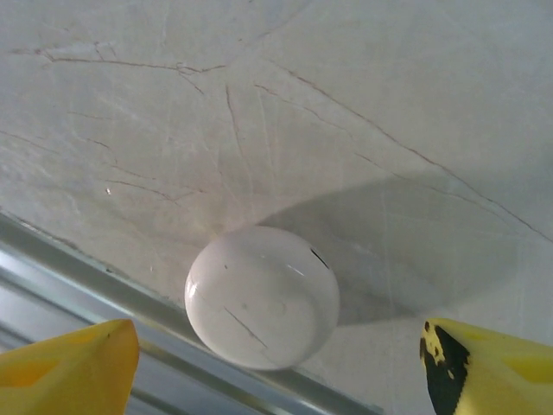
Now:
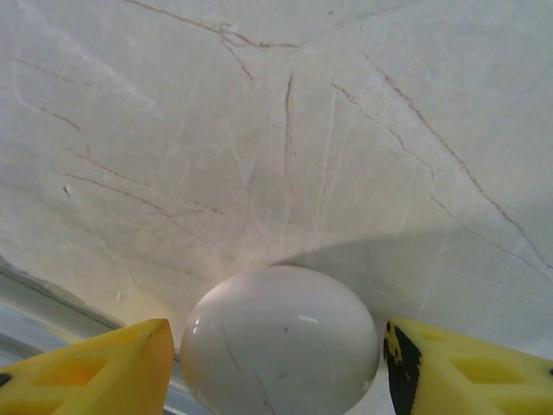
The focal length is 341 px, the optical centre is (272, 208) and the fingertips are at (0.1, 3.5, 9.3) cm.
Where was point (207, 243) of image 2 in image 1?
[201, 217]
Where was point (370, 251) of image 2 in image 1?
[323, 207]
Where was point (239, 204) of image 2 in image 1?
[216, 183]
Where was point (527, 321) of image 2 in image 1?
[494, 258]
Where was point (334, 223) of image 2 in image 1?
[288, 188]
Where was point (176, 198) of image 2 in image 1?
[174, 185]
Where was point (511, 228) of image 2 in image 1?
[436, 169]
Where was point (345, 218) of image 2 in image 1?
[294, 182]
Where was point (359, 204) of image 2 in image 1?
[302, 169]
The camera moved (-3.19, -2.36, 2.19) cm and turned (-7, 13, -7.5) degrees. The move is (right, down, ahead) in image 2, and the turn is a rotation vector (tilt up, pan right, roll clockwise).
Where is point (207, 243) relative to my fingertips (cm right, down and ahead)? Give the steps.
Match in image 1: (201, 217)
Lens distortion: small
With the camera's turn undone = (201, 217) rotated by (7, -13, 7.5) degrees = (116, 159)
Disparity in x = 116 - 207 = -91 px
Pixels from centre = 116 - 272 = -156 px
Depth = (focal length * move right - pixels from centre * move ahead) / disparity = (341 * (-3.19) - (-156) * 2.19) / (-91) = (-1087.79 - (-341.64)) / (-91) = -746.15 / (-91) = 8.2 cm
Right of the camera = (x - centre x) * depth / focal length = (207 - 272) * 8.2 / 341 = -1.6 cm
Down from the camera = (y - centre y) * depth / focal length = (243 - 208) * 8.2 / 341 = 0.8 cm
Offset = (right, down, depth) - fingertips = (-1.6, 0.8, 8.2) - (0.1, 3.5, 9.3) = (-1.7, -2.7, -1.1) cm
Between the fingers? no
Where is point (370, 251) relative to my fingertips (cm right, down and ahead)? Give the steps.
Match in image 1: (323, 207)
Lens distortion: small
With the camera's turn undone = (323, 207) rotated by (7, -13, 7.5) degrees = (248, 167)
Disparity in x = 248 - 370 = -122 px
Pixels from centre = 248 - 272 = -24 px
Depth = (focal length * move right - pixels from centre * move ahead) / disparity = (341 * (-3.19) - (-24) * 2.19) / (-122) = (-1087.79 - (-52.56)) / (-122) = -1035.23 / (-122) = 8.5 cm
Right of the camera = (x - centre x) * depth / focal length = (370 - 272) * 8.5 / 341 = 2.4 cm
Down from the camera = (y - centre y) * depth / focal length = (251 - 208) * 8.5 / 341 = 1.1 cm
Offset = (right, down, depth) - fingertips = (2.4, 1.1, 8.5) - (0.1, 3.5, 9.3) = (2.3, -2.4, -0.8) cm
Between the fingers? no
